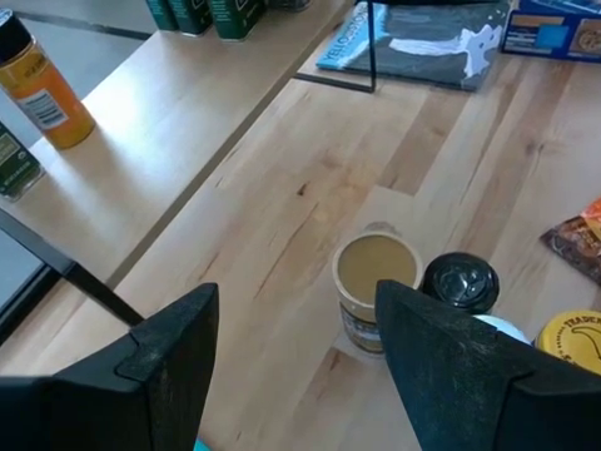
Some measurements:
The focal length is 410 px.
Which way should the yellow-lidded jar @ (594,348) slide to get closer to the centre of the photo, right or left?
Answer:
left
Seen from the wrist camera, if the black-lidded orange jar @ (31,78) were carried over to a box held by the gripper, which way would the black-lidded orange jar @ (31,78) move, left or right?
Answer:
right
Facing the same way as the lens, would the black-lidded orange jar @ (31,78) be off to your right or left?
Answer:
left
